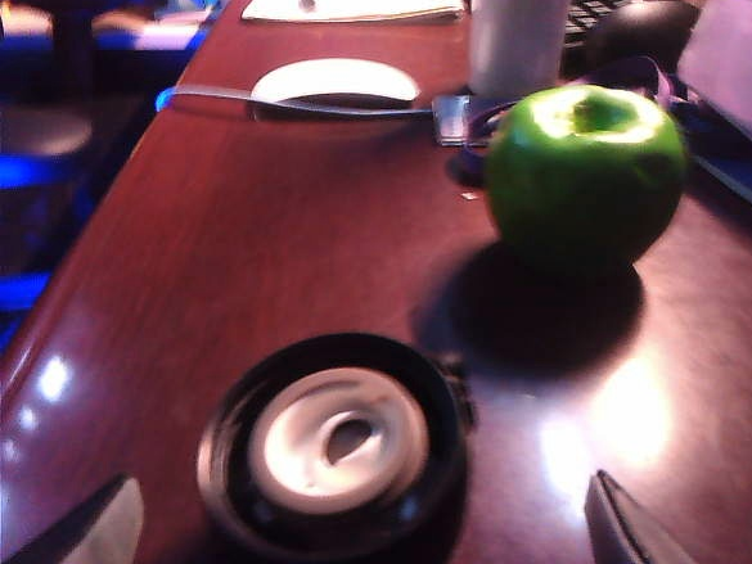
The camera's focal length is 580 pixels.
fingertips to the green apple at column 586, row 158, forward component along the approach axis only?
That'd be 5.3 in.

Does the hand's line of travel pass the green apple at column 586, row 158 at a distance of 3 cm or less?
no

